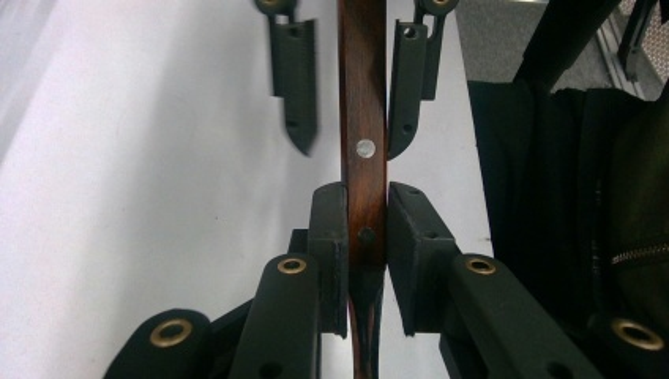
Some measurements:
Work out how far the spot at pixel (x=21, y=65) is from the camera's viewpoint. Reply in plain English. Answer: Somewhere near 0.189 metres.
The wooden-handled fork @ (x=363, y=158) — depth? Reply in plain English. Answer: 0.094 metres or so.
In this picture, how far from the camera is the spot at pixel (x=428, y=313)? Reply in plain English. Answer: I'd say 0.074 metres.
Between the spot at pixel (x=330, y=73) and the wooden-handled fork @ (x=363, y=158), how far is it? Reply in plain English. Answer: They're about 0.116 metres apart.
